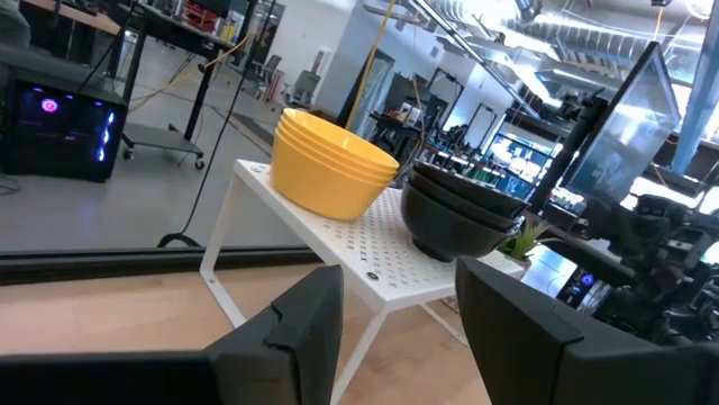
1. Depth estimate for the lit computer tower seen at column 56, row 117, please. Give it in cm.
approx. 191.3 cm
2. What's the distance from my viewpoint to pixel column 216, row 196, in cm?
approx. 260.4 cm
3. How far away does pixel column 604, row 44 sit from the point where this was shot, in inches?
approx. 124.8 in
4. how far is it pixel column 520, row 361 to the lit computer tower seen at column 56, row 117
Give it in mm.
approx. 2529 mm
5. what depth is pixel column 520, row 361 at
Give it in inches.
approx. 2.8 in
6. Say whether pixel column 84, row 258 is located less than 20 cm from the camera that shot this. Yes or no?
no
